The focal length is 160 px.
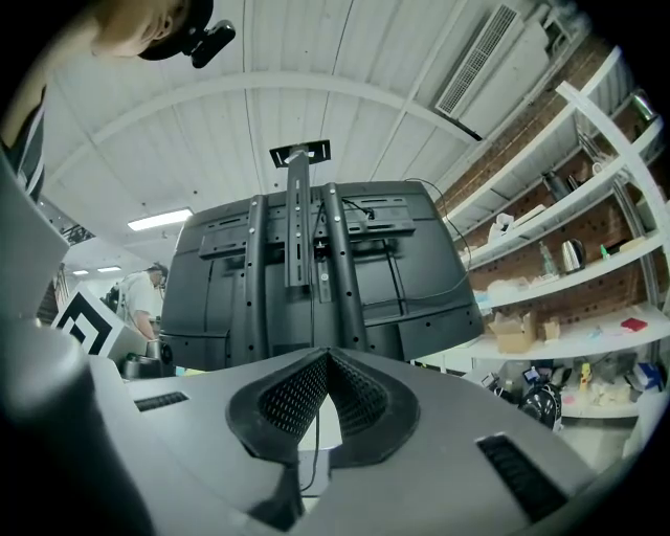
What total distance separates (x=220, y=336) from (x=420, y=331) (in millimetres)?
573

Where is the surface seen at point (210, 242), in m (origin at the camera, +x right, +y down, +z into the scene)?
(-0.382, -0.083, 0.436)

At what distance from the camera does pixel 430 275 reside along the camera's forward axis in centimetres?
45.6

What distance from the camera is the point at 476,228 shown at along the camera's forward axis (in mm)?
1500

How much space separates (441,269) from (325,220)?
0.402m

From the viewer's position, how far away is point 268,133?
4.267ft

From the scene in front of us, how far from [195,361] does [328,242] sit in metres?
0.548

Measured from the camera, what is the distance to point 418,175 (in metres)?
2.003

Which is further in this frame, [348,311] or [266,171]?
[266,171]

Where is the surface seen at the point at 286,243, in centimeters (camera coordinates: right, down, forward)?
(-12.1, -6.7, 41.8)

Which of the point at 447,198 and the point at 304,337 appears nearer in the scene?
the point at 304,337

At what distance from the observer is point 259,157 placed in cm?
155.1

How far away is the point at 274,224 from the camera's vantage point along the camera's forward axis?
0.444 meters

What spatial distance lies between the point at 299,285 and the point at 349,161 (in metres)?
1.988

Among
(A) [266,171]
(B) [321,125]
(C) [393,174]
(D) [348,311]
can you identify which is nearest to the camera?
(D) [348,311]

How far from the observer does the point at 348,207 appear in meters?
0.453

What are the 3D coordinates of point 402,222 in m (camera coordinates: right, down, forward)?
(0.207, -0.134, 0.434)

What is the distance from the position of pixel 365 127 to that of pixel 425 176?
123.9 cm

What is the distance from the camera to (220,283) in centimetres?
48.0

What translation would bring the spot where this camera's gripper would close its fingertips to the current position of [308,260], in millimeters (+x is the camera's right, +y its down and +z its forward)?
(-51, -74, 291)

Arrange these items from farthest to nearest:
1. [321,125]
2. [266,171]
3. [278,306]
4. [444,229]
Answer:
[266,171] > [321,125] > [444,229] > [278,306]

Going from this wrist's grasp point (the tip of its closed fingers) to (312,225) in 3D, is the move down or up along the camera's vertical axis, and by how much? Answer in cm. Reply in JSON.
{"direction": "up", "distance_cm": 17.3}

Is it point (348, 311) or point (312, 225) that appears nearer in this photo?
point (348, 311)

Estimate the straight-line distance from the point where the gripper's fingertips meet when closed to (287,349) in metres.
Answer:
0.317

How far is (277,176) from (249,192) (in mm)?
498

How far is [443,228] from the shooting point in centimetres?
53.1

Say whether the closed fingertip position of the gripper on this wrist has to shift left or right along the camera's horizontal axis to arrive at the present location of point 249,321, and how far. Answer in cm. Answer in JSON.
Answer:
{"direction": "left", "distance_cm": 16.6}
